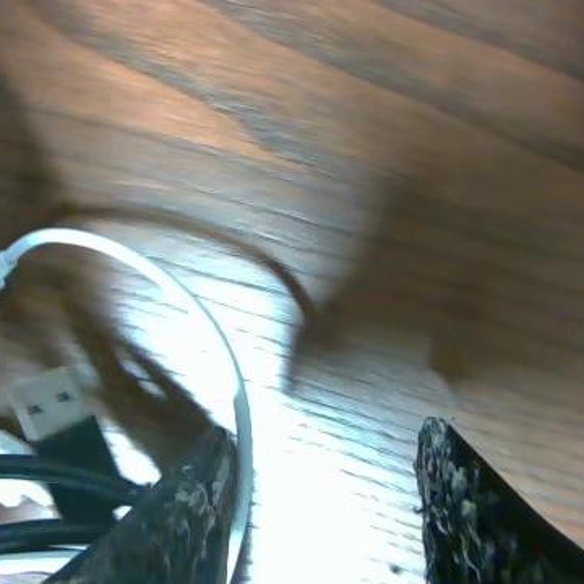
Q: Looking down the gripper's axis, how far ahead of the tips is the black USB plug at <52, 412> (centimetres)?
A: approximately 3.0 cm
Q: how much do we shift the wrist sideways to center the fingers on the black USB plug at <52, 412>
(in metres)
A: left: 0.063 m
